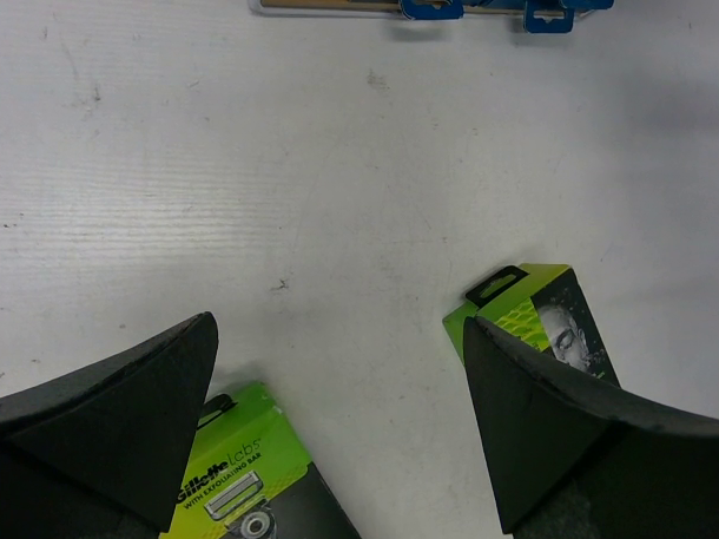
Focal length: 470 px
- distance camera the surface at <455, 281>
[mm] Number only.
= 384
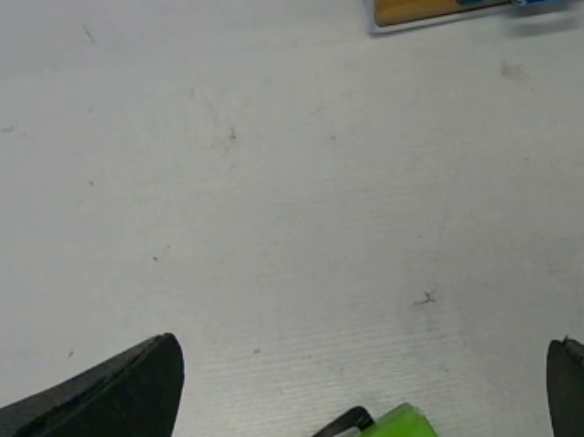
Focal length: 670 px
- distance camera the surface at <478, 381>
[mm] Number only.
= 380
